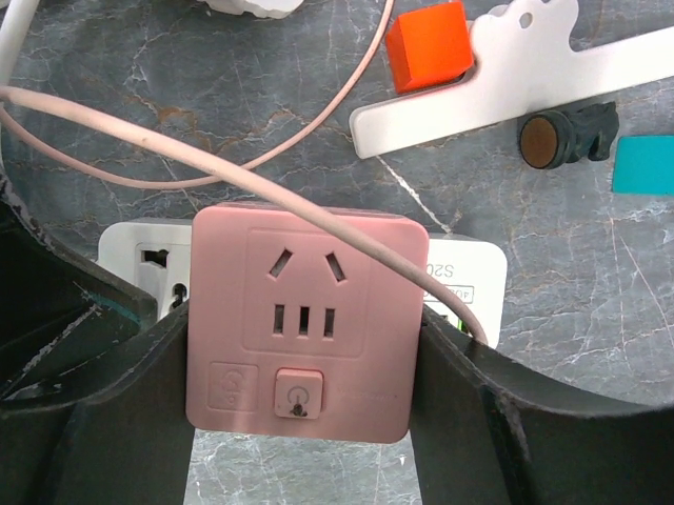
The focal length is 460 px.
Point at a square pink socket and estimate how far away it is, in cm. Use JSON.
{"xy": [304, 312], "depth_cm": 11.6}
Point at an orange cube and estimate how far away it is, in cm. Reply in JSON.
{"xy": [429, 39], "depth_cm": 17.2}
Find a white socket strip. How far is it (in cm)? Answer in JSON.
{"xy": [143, 244], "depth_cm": 17.2}
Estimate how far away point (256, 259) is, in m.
0.113
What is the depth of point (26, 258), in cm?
10.4
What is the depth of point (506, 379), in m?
0.081
